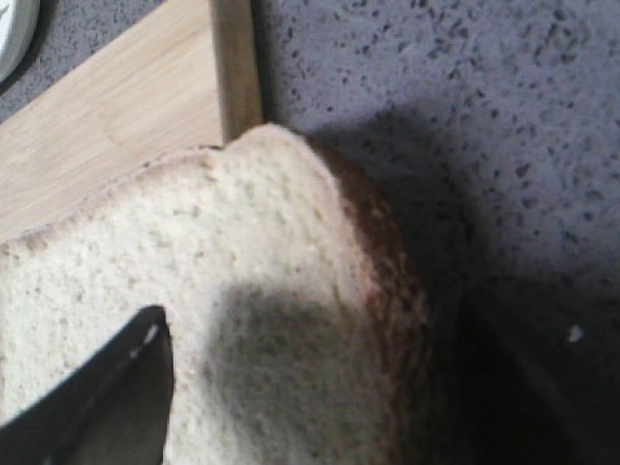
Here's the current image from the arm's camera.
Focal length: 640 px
1. How far in front of the end effector tip, along its axis, is the cutting board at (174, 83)? Give it in centimetres. Roughly is fine.
roughly 9 cm
2. Q: in the end effector's frame, how should the end effector translate to align with the cutting board? Give it in centimetres. Roughly is fine.
4 cm to the left and 3 cm up
3. what depth is the top bread slice at
Give it in centimetres. Roughly is fine.
roughly 13 cm
4. need to line the fingers up with the top bread slice, which way, left or right?
left
